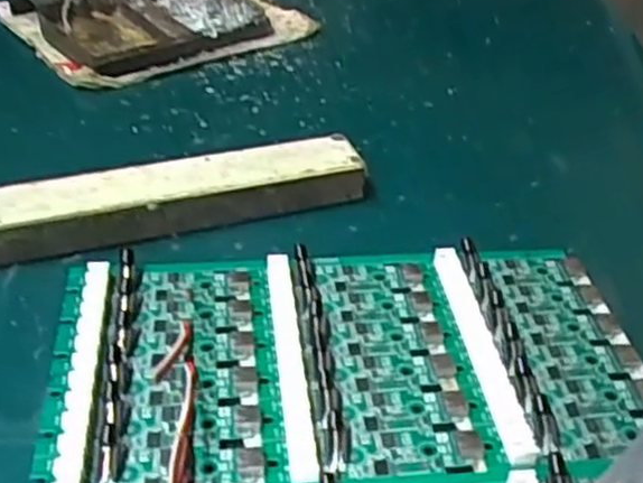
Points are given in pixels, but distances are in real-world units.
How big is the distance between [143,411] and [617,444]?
0.468 feet

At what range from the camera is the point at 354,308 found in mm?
283

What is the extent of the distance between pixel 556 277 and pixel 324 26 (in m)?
0.25

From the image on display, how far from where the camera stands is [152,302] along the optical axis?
0.921ft

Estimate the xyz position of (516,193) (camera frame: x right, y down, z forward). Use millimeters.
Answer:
(87, -21, 354)

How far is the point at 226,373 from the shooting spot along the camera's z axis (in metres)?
0.25

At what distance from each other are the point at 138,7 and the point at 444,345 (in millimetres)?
291

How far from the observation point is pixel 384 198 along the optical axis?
0.34 metres

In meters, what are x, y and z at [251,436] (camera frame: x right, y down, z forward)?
(-0.020, 0.057, 0.235)

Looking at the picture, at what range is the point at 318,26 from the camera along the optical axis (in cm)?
47.2

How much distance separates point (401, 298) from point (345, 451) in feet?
0.23

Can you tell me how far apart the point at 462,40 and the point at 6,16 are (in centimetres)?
26.3

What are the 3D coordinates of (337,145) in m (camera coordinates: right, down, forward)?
(0.007, -0.041, 0.342)

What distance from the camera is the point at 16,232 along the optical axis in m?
0.29

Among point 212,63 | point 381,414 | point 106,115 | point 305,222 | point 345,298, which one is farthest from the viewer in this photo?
point 212,63

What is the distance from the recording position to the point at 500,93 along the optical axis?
0.43 metres

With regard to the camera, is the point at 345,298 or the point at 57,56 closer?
the point at 345,298

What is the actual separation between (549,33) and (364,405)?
0.33 m

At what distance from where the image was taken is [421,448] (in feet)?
0.77

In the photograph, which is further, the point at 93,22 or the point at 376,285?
the point at 93,22

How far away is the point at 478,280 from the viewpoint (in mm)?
291

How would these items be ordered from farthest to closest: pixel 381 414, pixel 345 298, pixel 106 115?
pixel 106 115
pixel 345 298
pixel 381 414

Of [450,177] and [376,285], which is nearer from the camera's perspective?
[376,285]
